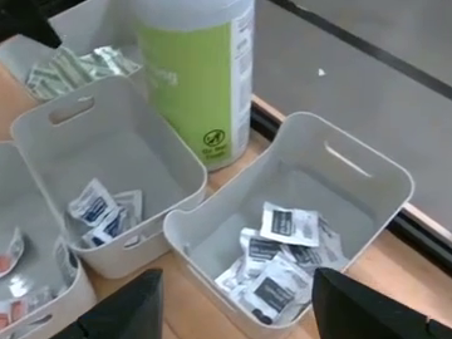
- Give the along-axis distance from the fingertip plane to the bins at <268, 270>. Answer in a sentence.
- The fingertips would come level with the bins at <268, 270> after a forward move of 9.4 in.
- is the bins at <268, 270> more right than the gripper fingers
- Yep
